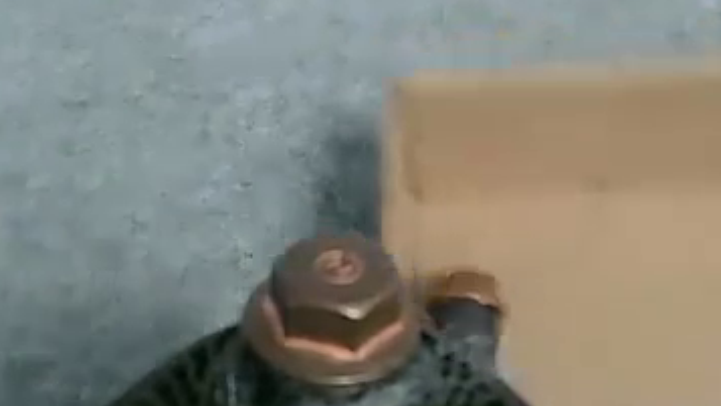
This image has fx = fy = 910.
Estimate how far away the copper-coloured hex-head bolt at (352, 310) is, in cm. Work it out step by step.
Physical span ≈ 2.1 cm
Edges: (245, 310), (419, 310)
Apparent span = 419 - 245 = 174 px
Depth = focal length * physical span / apparent span = 910 * 2.1 / 174 = 11.0 cm
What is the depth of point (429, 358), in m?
0.11
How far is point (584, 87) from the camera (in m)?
0.21
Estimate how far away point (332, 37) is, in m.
0.30
